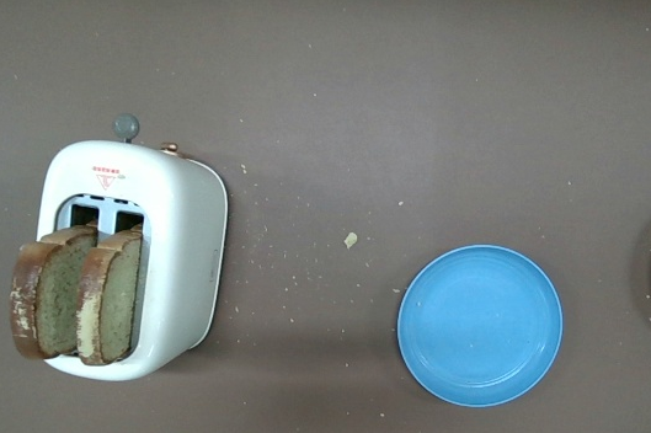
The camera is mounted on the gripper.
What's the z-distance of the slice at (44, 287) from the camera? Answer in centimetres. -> 37.1 cm
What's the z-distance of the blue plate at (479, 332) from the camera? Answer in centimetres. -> 59.0 cm
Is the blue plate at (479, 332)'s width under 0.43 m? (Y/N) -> Y
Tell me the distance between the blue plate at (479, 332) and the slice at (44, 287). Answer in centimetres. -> 45.9 cm
